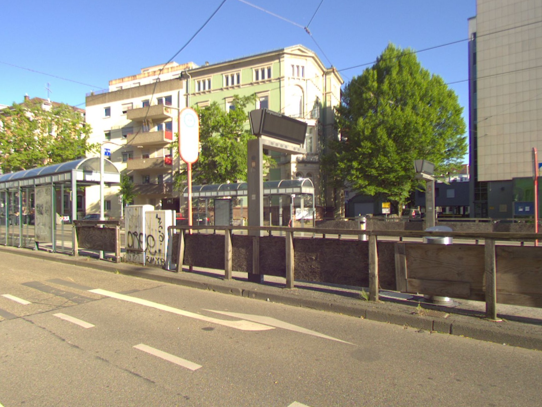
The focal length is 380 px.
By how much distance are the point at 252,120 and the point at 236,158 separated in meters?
22.7

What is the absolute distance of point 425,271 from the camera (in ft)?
17.6

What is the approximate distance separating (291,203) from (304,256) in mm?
14052

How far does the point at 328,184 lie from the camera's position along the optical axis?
3363cm

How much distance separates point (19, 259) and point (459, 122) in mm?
32240

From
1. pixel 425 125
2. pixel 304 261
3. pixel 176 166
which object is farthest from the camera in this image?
pixel 176 166

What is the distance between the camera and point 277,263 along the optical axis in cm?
668

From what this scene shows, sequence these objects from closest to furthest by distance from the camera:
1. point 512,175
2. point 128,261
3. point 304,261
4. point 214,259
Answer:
point 304,261 → point 214,259 → point 128,261 → point 512,175

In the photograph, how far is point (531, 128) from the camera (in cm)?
3399

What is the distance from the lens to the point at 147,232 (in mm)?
8858

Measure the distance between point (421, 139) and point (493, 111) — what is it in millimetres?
11111

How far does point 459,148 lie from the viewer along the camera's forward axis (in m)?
33.1

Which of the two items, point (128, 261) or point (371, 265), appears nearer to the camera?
point (371, 265)

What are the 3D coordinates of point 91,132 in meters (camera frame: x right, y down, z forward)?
(-22.32, -8.62, 45.23)

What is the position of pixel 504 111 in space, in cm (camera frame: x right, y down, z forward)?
(1980, -765, 3508)

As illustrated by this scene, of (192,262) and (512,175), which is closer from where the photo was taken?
(192,262)

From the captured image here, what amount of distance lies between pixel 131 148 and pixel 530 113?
38.4m

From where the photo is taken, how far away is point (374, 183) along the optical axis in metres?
31.1

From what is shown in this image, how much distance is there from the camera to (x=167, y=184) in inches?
1568

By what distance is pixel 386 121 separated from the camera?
29.7m

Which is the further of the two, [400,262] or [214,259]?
[214,259]

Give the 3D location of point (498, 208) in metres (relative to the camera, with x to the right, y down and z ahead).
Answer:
(19.54, 0.46, 35.41)

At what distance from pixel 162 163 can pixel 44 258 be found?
29336mm
